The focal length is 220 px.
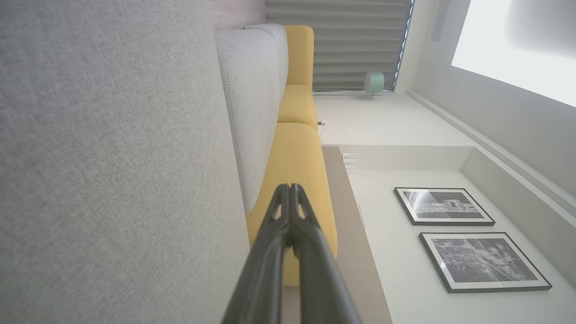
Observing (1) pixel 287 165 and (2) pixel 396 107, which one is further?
(2) pixel 396 107

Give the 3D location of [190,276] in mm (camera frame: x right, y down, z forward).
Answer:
(-112, 120, 249)

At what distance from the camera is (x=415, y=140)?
2.140 meters

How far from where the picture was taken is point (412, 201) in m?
1.767

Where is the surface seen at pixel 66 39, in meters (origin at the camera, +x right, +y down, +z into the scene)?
(-0.122, -0.073, 0.113)

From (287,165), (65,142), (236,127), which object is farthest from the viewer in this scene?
(287,165)

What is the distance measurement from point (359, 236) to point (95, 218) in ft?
3.933

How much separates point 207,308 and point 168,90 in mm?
280

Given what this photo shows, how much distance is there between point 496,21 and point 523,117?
1.064 metres

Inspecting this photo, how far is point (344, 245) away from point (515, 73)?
225.6 cm

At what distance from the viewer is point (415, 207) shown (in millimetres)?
1714

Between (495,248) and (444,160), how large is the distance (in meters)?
0.971

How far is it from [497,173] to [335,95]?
7.545 ft

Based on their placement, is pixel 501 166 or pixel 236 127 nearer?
pixel 236 127

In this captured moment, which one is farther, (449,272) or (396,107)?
(396,107)

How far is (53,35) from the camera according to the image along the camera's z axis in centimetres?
10.6

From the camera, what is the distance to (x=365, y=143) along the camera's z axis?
207.9 centimetres

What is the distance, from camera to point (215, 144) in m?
0.324

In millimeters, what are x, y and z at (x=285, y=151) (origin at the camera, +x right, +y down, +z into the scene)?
(-16, -120, 1311)

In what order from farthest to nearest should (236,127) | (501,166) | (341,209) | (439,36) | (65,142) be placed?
(439,36)
(501,166)
(341,209)
(236,127)
(65,142)

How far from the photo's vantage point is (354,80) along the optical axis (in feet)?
11.815

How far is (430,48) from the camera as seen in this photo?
10.169ft

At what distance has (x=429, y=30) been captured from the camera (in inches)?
123.09
